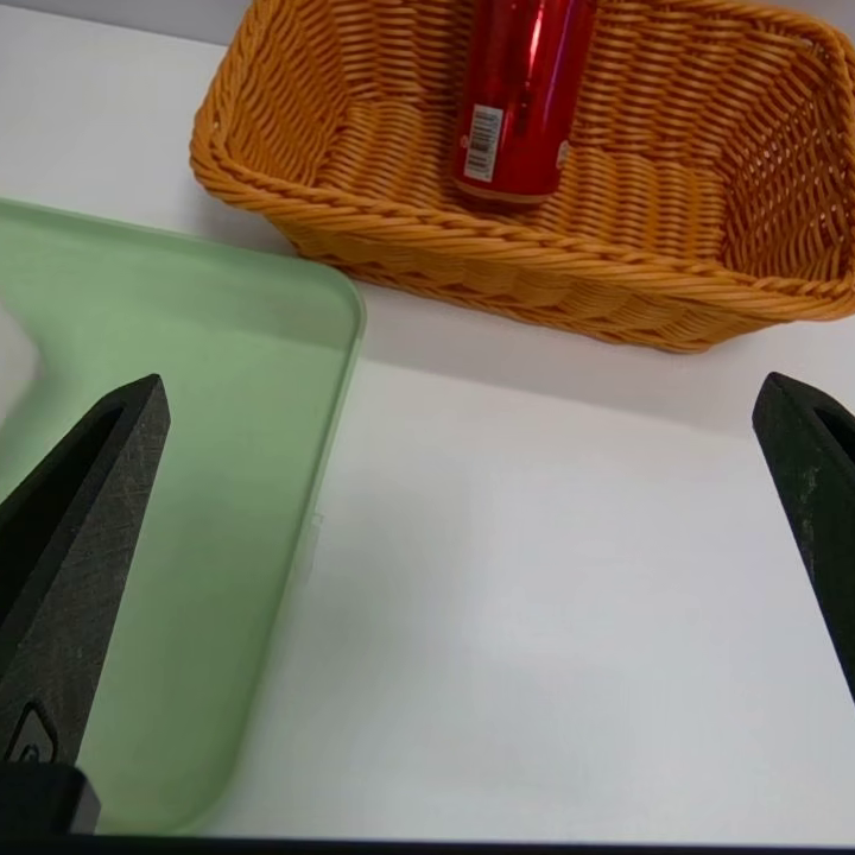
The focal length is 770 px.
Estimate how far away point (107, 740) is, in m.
0.29
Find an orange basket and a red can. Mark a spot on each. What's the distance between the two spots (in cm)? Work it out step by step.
Orange basket: at (694, 236), depth ≈ 42.0 cm
Red can: at (518, 108), depth ≈ 36.9 cm
Offset in the image plane ≈ 11.5 cm
Depth offset = 42.0 - 36.9 = 5.1 cm
Distance = √(offset in the image plane² + depth offset²) = √(11.5² + 5.1²) = 12.6 cm
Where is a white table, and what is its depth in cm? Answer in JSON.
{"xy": [576, 570], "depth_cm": 33.8}
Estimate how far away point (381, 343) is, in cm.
39.0
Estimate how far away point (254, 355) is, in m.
0.38
